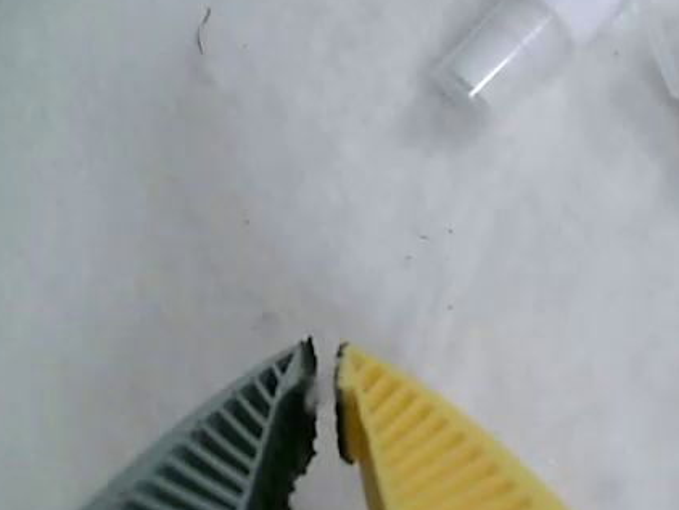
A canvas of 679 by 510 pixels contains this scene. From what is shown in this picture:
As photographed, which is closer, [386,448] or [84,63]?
[386,448]

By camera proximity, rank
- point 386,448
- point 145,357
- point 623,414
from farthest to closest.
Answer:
point 145,357 → point 623,414 → point 386,448

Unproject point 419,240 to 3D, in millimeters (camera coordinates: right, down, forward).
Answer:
(19, -3, 170)

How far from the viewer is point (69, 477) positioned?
0.178 m

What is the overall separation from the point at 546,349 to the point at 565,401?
0.011 metres

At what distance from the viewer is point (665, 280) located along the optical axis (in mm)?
153

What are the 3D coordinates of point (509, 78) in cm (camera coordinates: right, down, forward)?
(3.9, -4.1, 16.4)

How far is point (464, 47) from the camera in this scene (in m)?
0.168

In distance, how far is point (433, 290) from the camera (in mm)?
166

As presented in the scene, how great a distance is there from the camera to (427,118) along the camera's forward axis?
178 millimetres

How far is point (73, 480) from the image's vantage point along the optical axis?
0.582ft

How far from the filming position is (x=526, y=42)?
0.162 meters

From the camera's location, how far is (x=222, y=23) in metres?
0.202

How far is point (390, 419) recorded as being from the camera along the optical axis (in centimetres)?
11.3

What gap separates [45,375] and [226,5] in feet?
0.360

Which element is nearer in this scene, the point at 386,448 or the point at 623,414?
the point at 386,448

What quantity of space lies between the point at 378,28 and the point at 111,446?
0.124m

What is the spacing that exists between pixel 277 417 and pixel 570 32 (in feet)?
0.357

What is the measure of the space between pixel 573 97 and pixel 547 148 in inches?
0.56

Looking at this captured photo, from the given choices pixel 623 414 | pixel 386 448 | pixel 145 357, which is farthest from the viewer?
pixel 145 357

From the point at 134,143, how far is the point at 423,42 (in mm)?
82

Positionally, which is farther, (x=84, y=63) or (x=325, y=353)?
(x=84, y=63)

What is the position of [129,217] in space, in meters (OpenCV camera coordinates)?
(-0.055, -0.010, 0.193)
